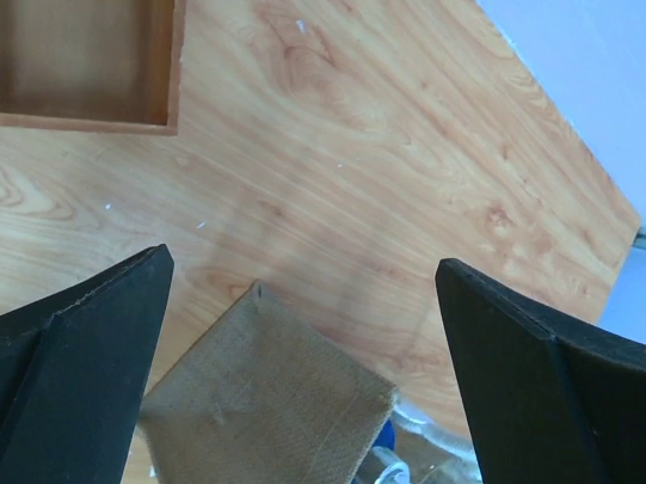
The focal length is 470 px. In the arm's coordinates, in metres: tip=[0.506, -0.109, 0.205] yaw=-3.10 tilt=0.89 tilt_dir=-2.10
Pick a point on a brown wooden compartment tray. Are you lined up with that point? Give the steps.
Brown wooden compartment tray: pixel (47, 30)
Where the gripper would land if lowered vertically: (143, 191)
Error right in the image ≈ -0.052 m
Error up in the image ≈ 0.093 m
Image right, in the arm's axes = (cos(yaw), sin(yaw)) = (cos(-3.10), sin(-3.10)) = (-0.999, -0.042)
Image up, in the arm's axes = (-sin(yaw), cos(yaw)) = (0.042, -0.999)
Move = error right * image right + error up * image up = -0.052 * (-0.999, -0.042) + 0.093 * (0.042, -0.999) = (0.056, -0.091) m
New position = tip + move = (0.506, -0.109) + (0.056, -0.091) = (0.562, -0.200) m
Distance to move = sqrt(0.056^2 + (-0.091)^2) = 0.107 m
Lined up (within 0.02 m)? 0.107 >= 0.02, so no
